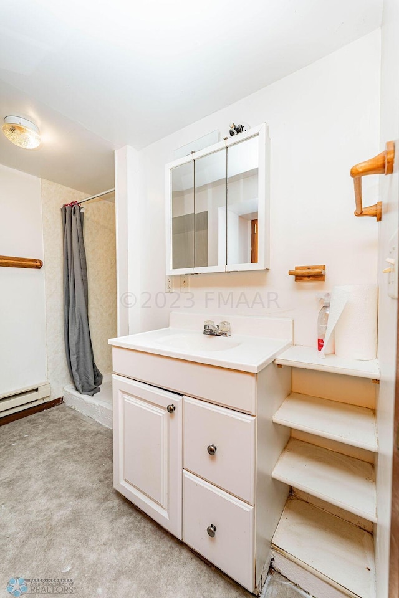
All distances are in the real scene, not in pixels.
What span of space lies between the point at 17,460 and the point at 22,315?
111 cm

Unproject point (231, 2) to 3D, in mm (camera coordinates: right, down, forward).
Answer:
(117, -1082, 854)

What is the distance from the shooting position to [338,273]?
1038mm

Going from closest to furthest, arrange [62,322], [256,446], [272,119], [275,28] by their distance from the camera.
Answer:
[256,446] → [275,28] → [272,119] → [62,322]

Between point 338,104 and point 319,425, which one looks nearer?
point 319,425

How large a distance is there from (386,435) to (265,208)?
100 cm

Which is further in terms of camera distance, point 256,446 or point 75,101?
point 75,101

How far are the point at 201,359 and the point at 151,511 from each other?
764 millimetres

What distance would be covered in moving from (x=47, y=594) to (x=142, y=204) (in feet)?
6.44

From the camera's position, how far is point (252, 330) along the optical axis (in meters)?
1.24

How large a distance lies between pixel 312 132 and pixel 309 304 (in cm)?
80

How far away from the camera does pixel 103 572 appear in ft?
2.88

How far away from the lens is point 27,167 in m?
1.95

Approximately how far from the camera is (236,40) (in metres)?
0.99

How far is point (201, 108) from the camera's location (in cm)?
136

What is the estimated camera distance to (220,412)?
812 millimetres

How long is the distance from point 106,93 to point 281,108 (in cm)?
91

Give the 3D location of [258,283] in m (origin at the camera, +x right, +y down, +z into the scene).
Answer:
(0.32, -0.09, 1.27)

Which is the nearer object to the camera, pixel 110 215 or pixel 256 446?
pixel 256 446

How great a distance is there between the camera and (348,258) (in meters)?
1.01

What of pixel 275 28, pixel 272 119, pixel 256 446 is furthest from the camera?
pixel 272 119

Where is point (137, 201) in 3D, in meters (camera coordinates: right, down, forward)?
(-0.46, -0.73, 1.75)

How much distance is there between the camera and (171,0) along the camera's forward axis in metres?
0.84
